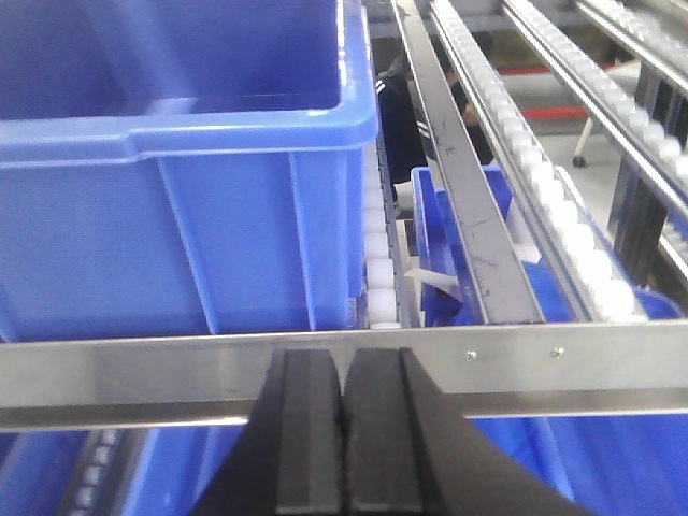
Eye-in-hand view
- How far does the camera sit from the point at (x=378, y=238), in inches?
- 18.2 in
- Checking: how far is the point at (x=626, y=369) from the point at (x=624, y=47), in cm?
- 64.1 cm
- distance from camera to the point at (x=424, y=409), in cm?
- 9.0 cm
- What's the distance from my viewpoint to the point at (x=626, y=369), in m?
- 0.367 m
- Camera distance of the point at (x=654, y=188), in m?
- 0.550 m
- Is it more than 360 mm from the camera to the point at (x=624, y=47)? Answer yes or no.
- Yes
